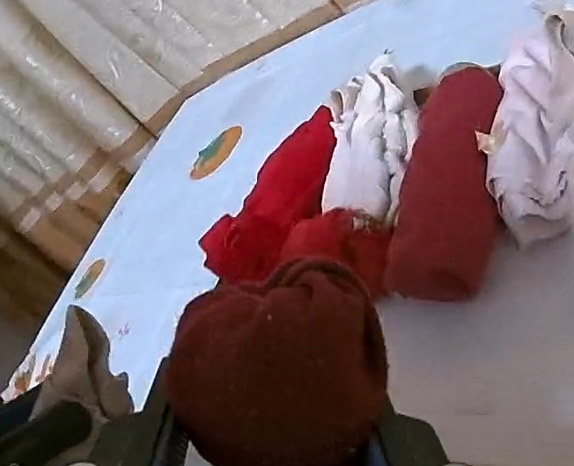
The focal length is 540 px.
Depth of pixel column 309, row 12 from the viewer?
69.0 cm
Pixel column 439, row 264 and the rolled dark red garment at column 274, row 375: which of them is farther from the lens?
pixel column 439, row 264
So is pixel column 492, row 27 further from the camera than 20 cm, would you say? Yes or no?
yes
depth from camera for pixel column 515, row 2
43.0 cm
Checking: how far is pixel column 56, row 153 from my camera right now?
103.3 cm
